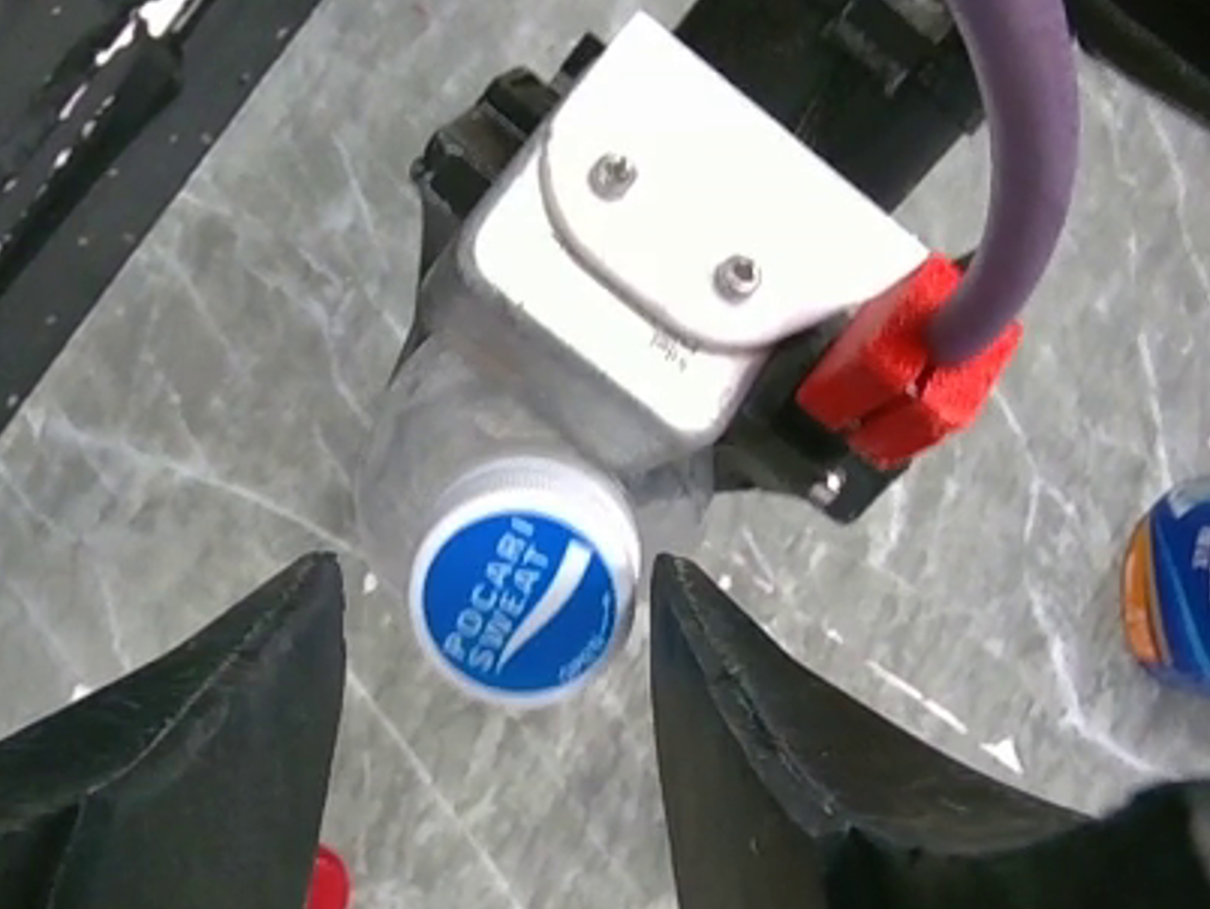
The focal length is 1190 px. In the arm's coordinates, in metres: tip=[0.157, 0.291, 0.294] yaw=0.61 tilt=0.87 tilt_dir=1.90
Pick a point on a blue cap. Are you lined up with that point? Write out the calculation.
Blue cap: pixel (522, 591)
Going straight down, the gripper lands at: (492, 585)
Offset right in the image ~ 0.003 m
Offset up in the image ~ -0.001 m
Image right, in the arm's axes = (cos(yaw), sin(yaw)) = (cos(0.61), sin(0.61)) = (0.820, 0.573)
Image up, in the arm's axes = (-sin(yaw), cos(yaw)) = (-0.573, 0.820)
Move = offset right * image right + offset up * image up = 0.003 * (0.820, 0.573) + (-0.001) * (-0.573, 0.820) = (0.003, 0.001) m
Target = tip + move = (0.157, 0.291) + (0.003, 0.001) = (0.160, 0.292) m
Length of the move = sqrt(0.003**2 + 0.001**2) = 0.003 m
Lined up (within 0.02 m)? 0.003 < 0.02, so yes
